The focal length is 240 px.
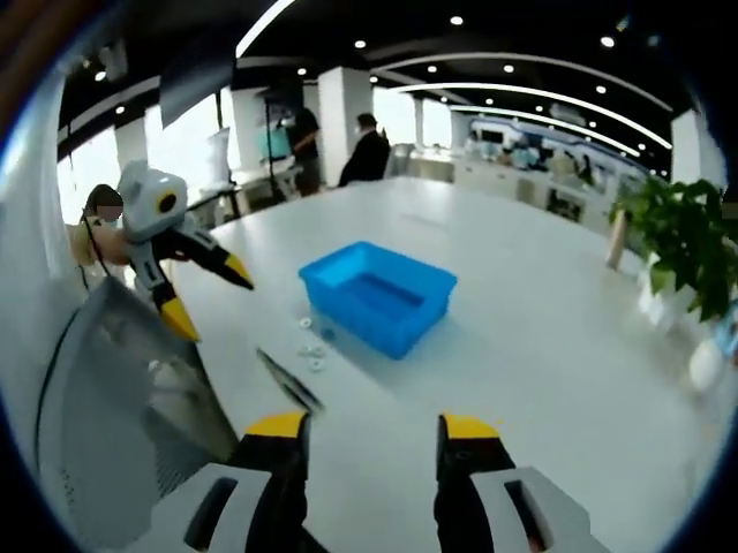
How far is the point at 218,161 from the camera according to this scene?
2.327 feet

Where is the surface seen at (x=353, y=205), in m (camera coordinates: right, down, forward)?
(-0.060, -0.299, 0.763)

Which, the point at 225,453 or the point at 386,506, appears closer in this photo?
the point at 386,506

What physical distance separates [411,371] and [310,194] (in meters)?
2.72

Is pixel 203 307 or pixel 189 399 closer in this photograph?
pixel 189 399

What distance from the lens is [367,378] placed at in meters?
0.24

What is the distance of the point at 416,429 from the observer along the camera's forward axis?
0.623 feet

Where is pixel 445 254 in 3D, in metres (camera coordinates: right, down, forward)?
(0.143, -0.083, 0.456)

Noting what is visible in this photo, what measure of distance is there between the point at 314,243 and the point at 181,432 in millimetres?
437

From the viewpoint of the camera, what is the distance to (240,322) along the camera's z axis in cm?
31.0

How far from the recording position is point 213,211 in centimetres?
184.5

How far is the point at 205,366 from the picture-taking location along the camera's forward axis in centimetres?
24.2

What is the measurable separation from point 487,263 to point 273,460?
459mm

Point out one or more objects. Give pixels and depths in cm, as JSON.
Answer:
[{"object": "container", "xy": [377, 294], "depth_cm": 34.8}]

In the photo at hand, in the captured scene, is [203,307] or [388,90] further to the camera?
[388,90]

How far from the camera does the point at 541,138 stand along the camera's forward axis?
2991 millimetres

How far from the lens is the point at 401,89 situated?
3.67 meters

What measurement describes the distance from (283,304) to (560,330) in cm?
40.7
